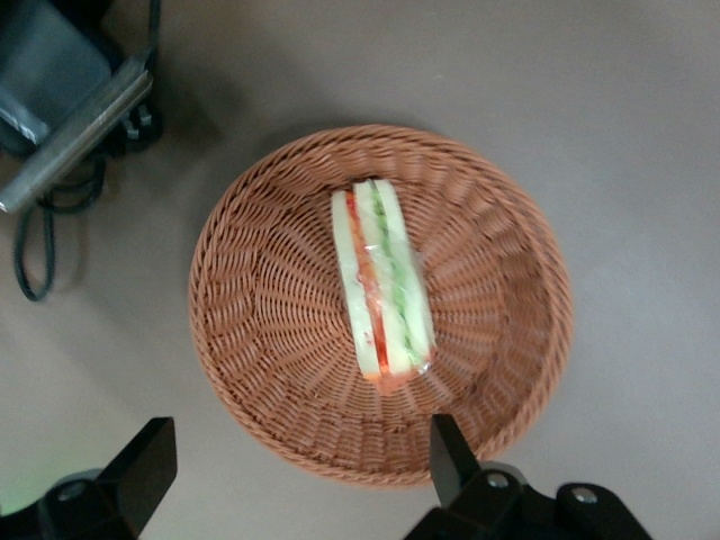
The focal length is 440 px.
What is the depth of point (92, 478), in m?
0.102
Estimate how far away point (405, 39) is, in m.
0.333
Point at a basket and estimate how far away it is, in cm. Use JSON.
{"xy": [268, 317], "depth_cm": 38.7}
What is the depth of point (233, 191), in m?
0.324
